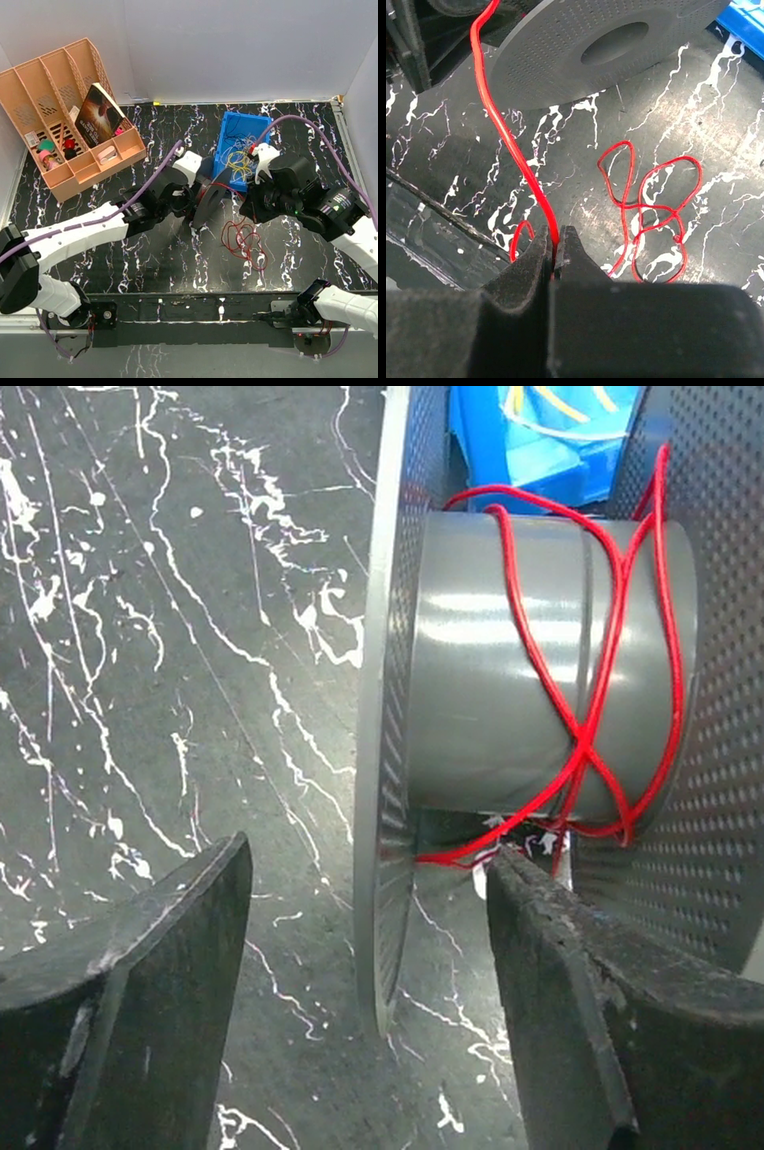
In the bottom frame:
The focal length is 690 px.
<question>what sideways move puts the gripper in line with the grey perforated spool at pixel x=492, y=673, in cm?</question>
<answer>2.9cm right</answer>
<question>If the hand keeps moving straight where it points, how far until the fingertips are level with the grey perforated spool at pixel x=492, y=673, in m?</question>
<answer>approximately 0.033m</answer>
